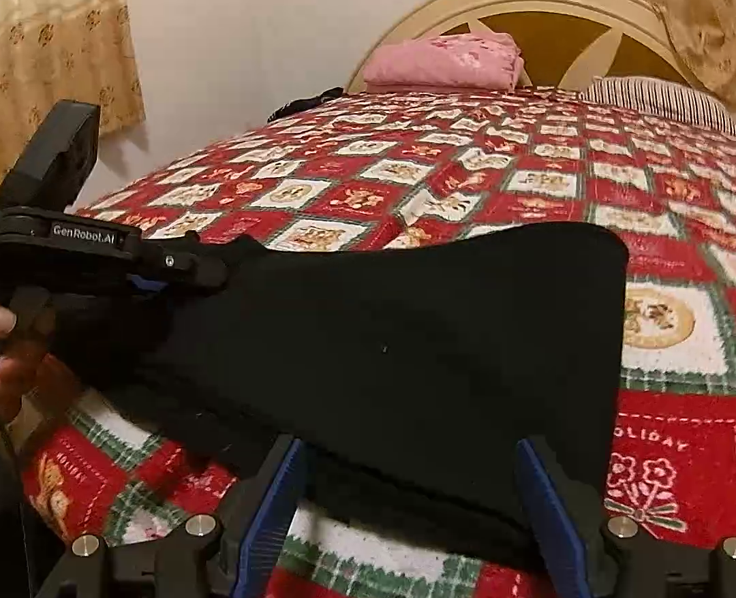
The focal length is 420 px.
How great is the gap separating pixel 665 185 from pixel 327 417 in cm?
50.1

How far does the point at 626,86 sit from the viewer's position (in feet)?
3.718

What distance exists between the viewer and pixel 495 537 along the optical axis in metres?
0.102

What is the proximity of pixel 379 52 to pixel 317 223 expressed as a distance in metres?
1.441

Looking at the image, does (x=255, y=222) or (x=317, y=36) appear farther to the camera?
(x=317, y=36)

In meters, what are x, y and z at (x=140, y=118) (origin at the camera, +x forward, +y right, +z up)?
(1.426, -0.943, 0.749)

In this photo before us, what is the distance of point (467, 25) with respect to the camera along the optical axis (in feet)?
5.006

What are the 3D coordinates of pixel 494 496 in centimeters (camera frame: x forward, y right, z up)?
(11.1, 3.7, -5.9)

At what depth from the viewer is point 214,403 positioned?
0.608 ft

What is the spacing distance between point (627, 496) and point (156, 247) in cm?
24.1

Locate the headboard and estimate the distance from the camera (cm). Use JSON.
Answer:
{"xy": [512, 0], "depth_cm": 137.7}

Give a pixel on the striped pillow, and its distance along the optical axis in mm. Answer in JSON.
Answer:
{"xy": [663, 101], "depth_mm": 1048}

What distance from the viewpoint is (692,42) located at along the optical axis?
1.057 m

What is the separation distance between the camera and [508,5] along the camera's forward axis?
1396mm

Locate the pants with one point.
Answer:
[403,340]

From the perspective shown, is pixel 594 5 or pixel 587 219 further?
pixel 594 5

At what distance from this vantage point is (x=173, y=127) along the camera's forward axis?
5.442 feet

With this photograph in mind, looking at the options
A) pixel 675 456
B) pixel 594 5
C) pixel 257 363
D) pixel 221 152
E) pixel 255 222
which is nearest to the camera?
pixel 675 456

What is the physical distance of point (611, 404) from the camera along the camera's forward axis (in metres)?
0.126

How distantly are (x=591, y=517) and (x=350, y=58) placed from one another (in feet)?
7.332
